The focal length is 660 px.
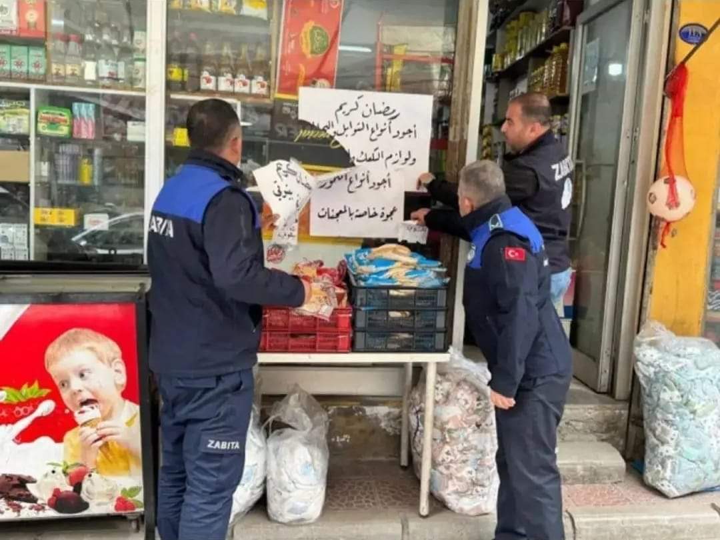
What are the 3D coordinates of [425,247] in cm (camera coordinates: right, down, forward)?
(35, -12, 349)

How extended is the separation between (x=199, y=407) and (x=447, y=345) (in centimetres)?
113

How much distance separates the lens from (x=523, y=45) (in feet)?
20.1

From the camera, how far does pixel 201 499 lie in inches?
92.4

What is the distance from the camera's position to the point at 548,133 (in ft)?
10.1

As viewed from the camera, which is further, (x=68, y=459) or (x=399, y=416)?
(x=399, y=416)

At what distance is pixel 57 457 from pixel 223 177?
53.9 inches

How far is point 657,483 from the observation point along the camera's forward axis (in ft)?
10.9

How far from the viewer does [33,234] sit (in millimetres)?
3340

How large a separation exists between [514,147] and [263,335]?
1470 mm

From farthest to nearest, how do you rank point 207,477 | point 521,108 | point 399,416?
point 399,416 → point 521,108 → point 207,477

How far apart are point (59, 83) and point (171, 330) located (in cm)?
174

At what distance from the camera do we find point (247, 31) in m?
3.37

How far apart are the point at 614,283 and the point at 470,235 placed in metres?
1.52

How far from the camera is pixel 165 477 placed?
2527mm

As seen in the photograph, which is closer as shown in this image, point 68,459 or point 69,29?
point 68,459

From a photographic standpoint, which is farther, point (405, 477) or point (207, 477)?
point (405, 477)

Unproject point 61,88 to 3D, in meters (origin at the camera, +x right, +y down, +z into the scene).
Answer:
(-1.49, -0.90, 3.29)

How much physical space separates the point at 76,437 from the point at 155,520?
1.65 feet

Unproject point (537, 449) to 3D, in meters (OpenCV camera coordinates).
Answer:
(0.72, 0.72, 2.66)

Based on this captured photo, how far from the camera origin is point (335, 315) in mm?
2826

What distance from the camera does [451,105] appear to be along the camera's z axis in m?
3.39

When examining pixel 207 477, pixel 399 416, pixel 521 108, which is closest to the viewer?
pixel 207 477
